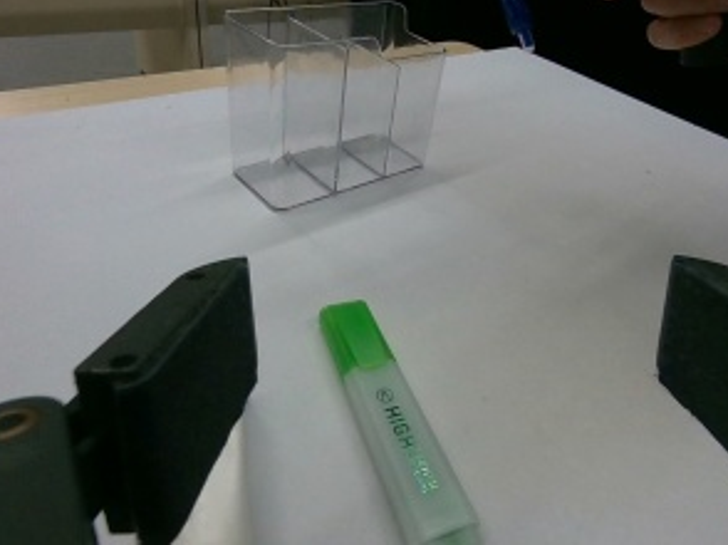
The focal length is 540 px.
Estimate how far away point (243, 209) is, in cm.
32.6
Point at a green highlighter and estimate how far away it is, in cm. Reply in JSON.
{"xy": [394, 434], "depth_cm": 20.2}
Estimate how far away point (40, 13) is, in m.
1.43
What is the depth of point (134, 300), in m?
0.25
